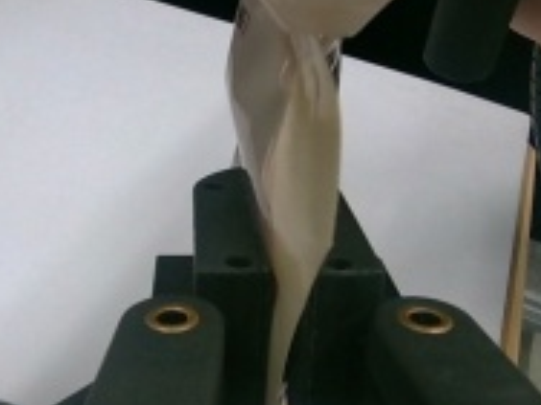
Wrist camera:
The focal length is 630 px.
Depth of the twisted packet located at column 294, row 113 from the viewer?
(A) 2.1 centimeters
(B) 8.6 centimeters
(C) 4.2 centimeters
B
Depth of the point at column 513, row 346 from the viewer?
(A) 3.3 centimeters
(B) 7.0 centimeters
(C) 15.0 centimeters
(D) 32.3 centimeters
D
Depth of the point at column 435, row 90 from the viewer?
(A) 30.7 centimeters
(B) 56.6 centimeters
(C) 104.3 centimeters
B
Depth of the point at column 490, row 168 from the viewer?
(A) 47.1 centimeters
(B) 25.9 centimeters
A
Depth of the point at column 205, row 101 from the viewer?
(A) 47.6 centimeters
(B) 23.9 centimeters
A
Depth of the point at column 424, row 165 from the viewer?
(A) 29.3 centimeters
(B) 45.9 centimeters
B
